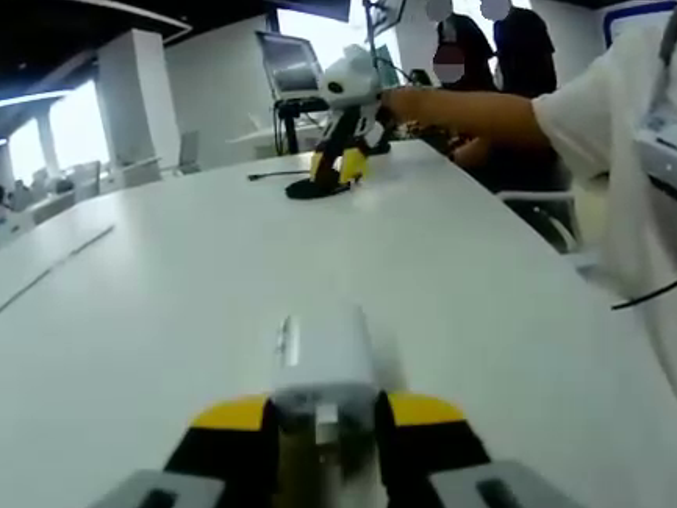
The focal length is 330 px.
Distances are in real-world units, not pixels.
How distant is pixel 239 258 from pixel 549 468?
26.7 cm

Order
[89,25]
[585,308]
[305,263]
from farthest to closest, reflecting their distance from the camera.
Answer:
[89,25], [305,263], [585,308]

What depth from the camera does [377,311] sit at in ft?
0.609

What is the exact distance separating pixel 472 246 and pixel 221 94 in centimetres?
525.5

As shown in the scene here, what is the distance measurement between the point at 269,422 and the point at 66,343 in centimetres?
20.5

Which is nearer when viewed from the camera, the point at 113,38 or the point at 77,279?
the point at 77,279

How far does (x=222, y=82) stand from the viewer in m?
4.382

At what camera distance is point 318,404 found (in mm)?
107

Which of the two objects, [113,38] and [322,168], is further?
[113,38]

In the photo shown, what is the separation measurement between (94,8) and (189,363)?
4351mm

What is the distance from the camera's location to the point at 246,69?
4.293 metres

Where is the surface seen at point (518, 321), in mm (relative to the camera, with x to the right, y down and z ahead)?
(96, 36, 155)

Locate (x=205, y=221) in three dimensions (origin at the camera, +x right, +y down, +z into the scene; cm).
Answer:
(-17.1, -4.2, 39.9)

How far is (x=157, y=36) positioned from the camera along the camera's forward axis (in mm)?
3447

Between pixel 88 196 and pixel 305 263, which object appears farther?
pixel 88 196

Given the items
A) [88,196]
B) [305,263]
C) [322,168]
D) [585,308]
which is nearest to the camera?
[585,308]

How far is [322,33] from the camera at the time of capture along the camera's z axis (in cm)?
400.4

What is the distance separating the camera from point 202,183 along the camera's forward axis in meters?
0.672

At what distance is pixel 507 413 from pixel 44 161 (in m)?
7.668

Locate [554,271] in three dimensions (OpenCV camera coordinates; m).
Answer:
(0.145, 0.013, 0.187)

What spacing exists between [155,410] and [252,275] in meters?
0.133

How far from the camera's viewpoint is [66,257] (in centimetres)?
36.8

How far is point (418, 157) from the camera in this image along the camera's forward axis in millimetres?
573
